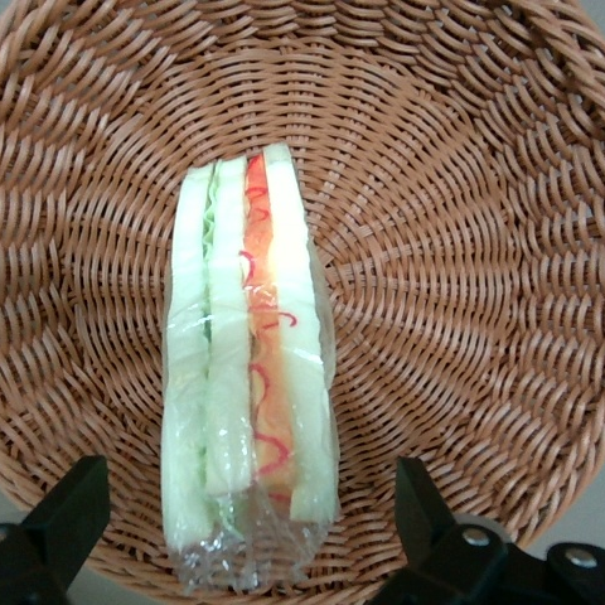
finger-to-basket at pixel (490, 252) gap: 14.7cm
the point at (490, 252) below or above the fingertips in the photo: above
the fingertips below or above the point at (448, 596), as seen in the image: above
